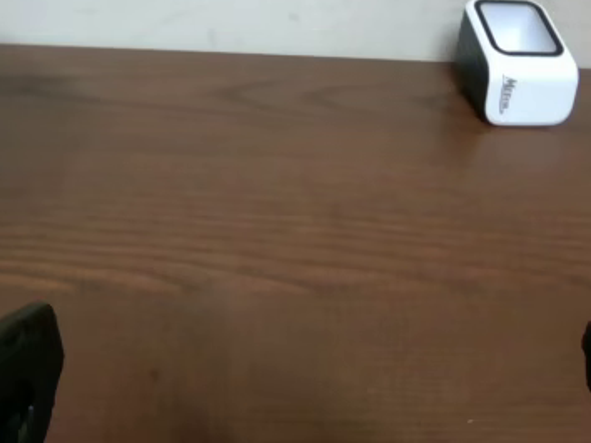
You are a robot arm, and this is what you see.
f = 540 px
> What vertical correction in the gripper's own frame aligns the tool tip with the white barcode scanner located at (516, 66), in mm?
78 millimeters down.
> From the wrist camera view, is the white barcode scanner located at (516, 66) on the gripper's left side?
No.
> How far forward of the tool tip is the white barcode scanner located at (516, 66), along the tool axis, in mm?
392 millimeters.
